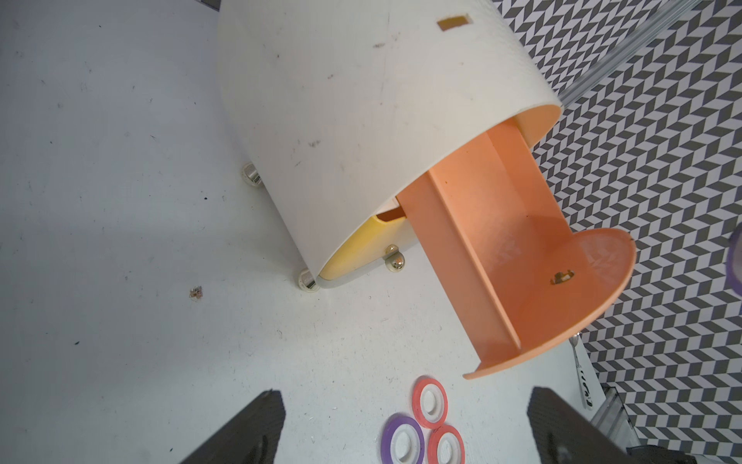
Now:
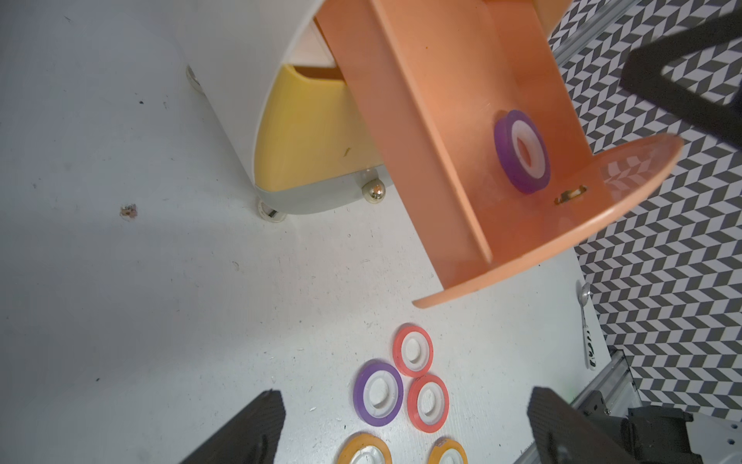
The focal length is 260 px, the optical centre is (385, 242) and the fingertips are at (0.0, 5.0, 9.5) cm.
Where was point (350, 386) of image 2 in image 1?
[378, 441]
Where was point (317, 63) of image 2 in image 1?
[389, 208]
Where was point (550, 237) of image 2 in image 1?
[561, 327]
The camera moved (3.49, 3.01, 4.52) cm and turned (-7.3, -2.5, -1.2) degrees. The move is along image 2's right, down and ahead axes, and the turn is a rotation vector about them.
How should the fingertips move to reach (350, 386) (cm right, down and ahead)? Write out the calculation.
Same point in image 1: (378, 441)
Lens distortion: small
Corrected for the turn = (378, 441) rotated by (7.3, 2.5, 1.2) degrees = (386, 393)
Disparity in x = 386 - 350 = 36 px
Pixels from centre = 386 - 385 = 1 px
Depth = (focal length * move right - pixels from centre * move ahead) / disparity = (260 * 3.49 - 1 * 4.52) / 36 = (907.4 - 4.52) / 36 = 902.88 / 36 = 25.1 cm
Right of the camera: about -3.4 cm
Down from the camera: about 12.9 cm
From the fingertips = (right, down, depth) - fingertips = (-3.4, 12.9, 25.1) - (0.0, 5.0, 9.5) = (-3.4, 7.9, 15.6) cm
Between the fingers? no
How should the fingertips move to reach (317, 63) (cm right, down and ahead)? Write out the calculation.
Same point in image 1: (389, 208)
Lens distortion: small
Corrected for the turn = (389, 208) rotated by (7.3, 2.5, 1.2) degrees = (402, 174)
Disparity in y = 174 - 63 = 111 px
Pixels from centre = 174 - 242 = -68 px
Depth = (focal length * move down - pixels from centre * move ahead) / disparity = (260 * 3.01 - (-68) * 4.52) / 111 = (782.6 - (-307.36)) / 111 = 1089.96 / 111 = 9.8 cm
Right of the camera: about -2.6 cm
Down from the camera: about -6.4 cm
From the fingertips = (right, down, depth) - fingertips = (-2.6, -6.4, 9.8) - (0.0, 5.0, 9.5) = (-2.6, -11.4, 0.3) cm
Between the fingers? no
